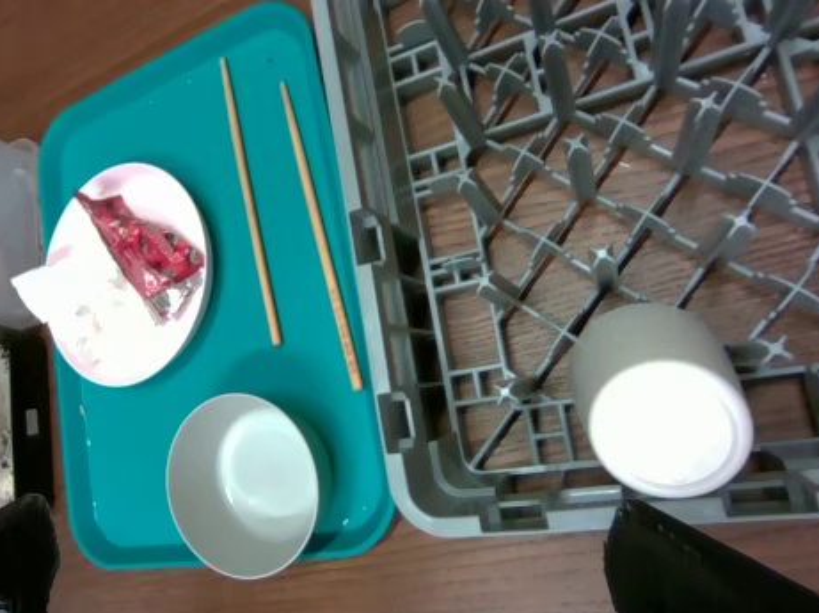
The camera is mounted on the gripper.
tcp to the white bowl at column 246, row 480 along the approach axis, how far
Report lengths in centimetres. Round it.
27 cm
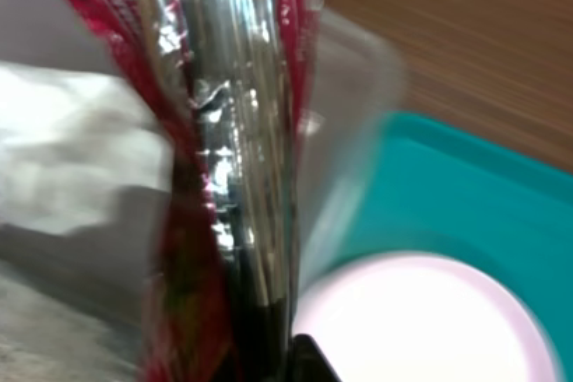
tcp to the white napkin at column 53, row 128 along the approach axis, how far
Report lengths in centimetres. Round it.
17 cm
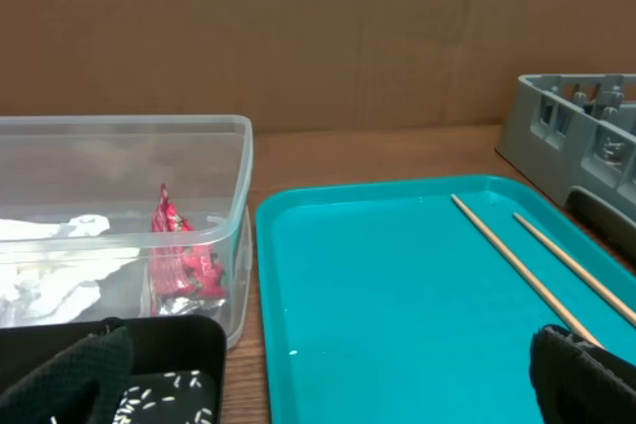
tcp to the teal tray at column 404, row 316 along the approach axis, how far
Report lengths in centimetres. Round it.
17 cm
